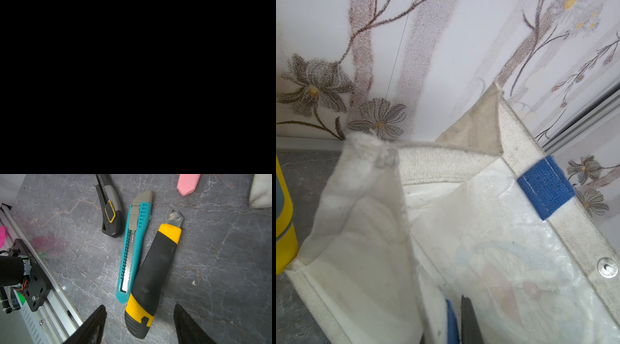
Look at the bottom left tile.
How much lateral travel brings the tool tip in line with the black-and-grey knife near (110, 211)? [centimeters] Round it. Roughly 4 centimeters left for the black-and-grey knife near (110, 211).
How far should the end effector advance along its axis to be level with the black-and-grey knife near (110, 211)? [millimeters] Approx. 95 millimeters.
